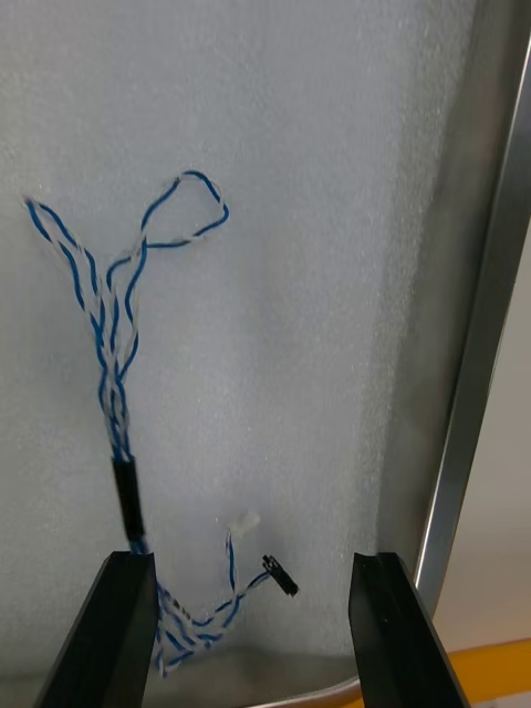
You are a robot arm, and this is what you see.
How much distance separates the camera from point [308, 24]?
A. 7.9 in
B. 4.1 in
B

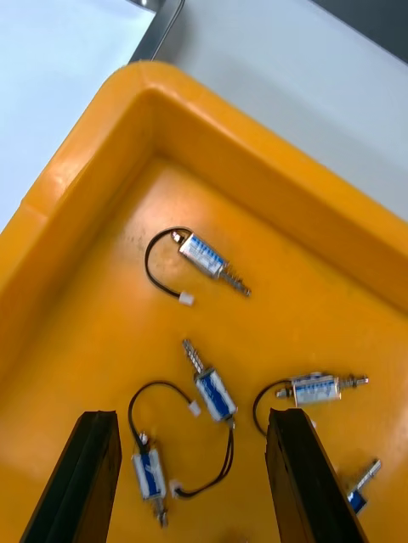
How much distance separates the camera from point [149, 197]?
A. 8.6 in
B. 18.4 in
A

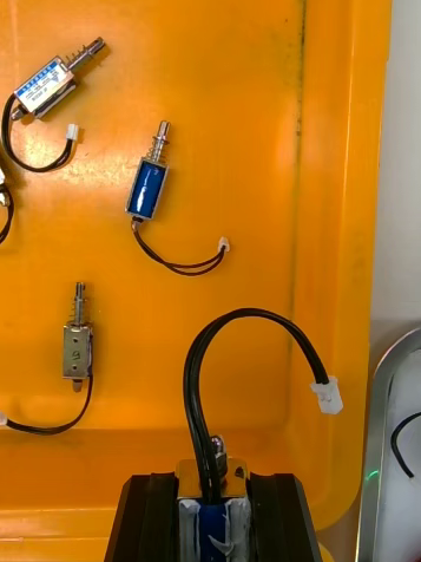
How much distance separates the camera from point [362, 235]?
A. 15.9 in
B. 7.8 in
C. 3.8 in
B

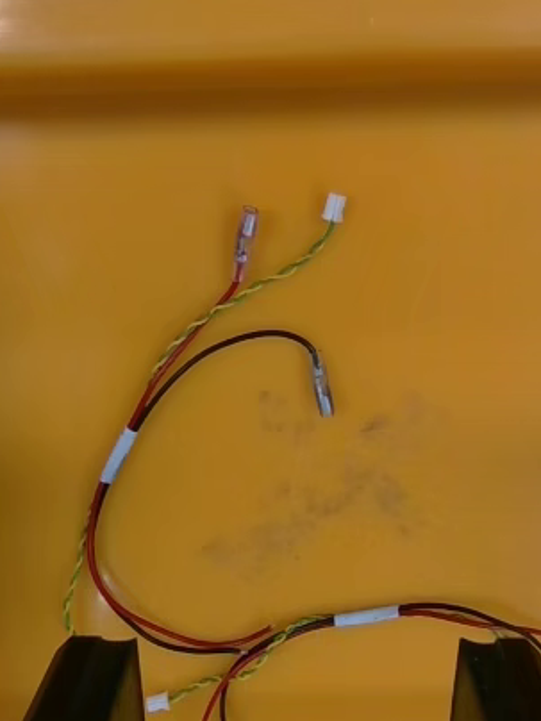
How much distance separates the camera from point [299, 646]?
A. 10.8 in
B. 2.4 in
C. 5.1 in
A

